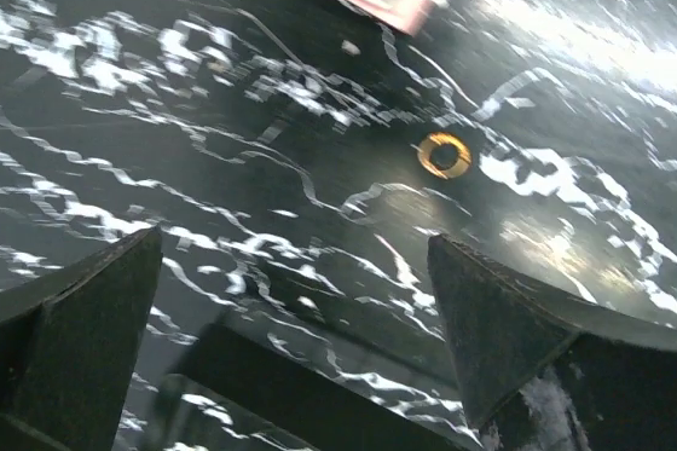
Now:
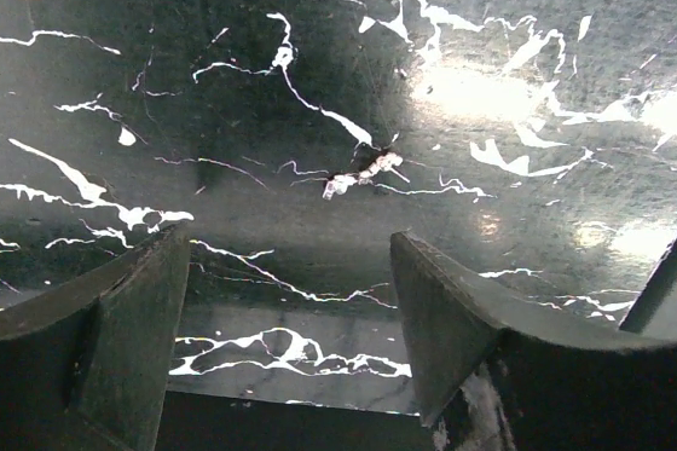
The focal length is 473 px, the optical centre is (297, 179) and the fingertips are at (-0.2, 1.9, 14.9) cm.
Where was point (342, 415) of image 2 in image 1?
out of view
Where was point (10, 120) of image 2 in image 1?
[383, 226]
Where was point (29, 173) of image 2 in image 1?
[375, 255]
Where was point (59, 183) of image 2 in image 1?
[390, 266]
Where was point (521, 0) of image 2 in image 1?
out of view
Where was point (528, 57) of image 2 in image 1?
out of view
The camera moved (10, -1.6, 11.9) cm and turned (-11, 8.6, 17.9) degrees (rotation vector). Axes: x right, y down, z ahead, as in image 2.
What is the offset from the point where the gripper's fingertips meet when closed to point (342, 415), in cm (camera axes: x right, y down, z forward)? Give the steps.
Same point in image 1: out of view, so can't triangulate
Depth ≈ 19.7 cm
Right of the camera = (x − centre x) × depth ÷ focal length = (342 − 297) × 19.7 ÷ 473 = 1.9 cm
Down from the camera = (y − centre y) × depth ÷ focal length = (415 − 179) × 19.7 ÷ 473 = 9.8 cm
From the fingertips = (right, down, depth) − fingertips = (1.9, 9.8, 19.7) − (-0.2, 1.9, 14.9) = (2.1, 7.9, 4.8) cm
Is that point where the fingertips would close? no
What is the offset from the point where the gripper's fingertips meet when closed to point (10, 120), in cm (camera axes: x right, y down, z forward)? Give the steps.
Same point in image 1: (383, 226)
Lens distortion: small
Corrected for the turn = (383, 226) rotated by (11, -8.6, -17.9) degrees = (308, 119)
Parallax in x = 308 − 10 = 298 px
Pixels from centre = 308 − 297 = 11 px
Depth = (focal length × move right − pixels from centre × move ahead) ÷ parallax = (473 × 10 − 11 × 11.9) ÷ 298 = (4730 − 130.9) ÷ 298 = 4599.1 ÷ 298 = 15.4 cm
Right of the camera ≈ -9.5 cm
Down from the camera ≈ -2.0 cm
From the fingertips = (right, down, depth) − fingertips = (-9.5, -2.0, 15.4) − (-0.2, 1.9, 14.9) = (-9.3, -3.9, 0.5) cm
Is that point where the fingertips would close? no
